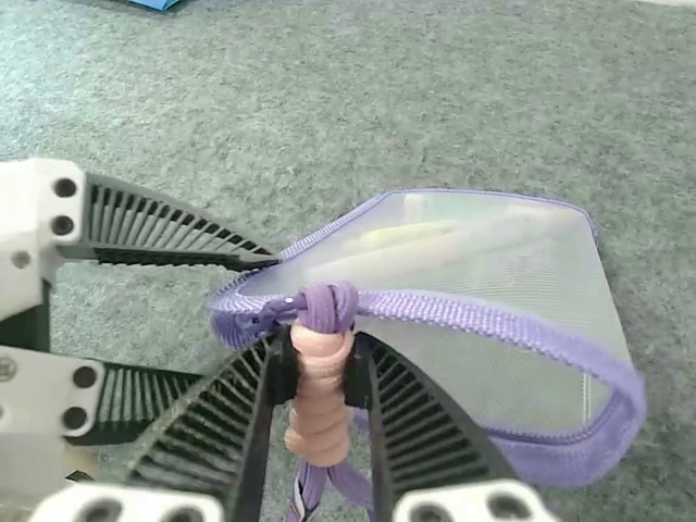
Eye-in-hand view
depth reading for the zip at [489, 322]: 12.8 centimeters.
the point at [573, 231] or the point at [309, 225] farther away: The point at [309, 225].
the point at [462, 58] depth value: 41.0 centimeters.
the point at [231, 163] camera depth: 37.2 centimeters.
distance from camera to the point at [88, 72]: 46.6 centimeters.
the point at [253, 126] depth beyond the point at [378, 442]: 30.2 centimeters.
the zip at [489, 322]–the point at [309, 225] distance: 21.6 centimeters.
